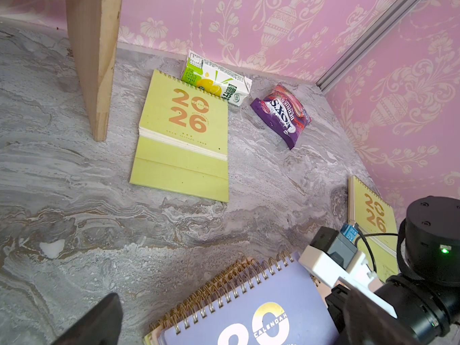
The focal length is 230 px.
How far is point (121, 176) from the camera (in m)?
0.309
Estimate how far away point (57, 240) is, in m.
0.244
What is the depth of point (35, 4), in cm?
34.7
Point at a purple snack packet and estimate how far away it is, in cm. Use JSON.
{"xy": [281, 111], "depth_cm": 50.8}
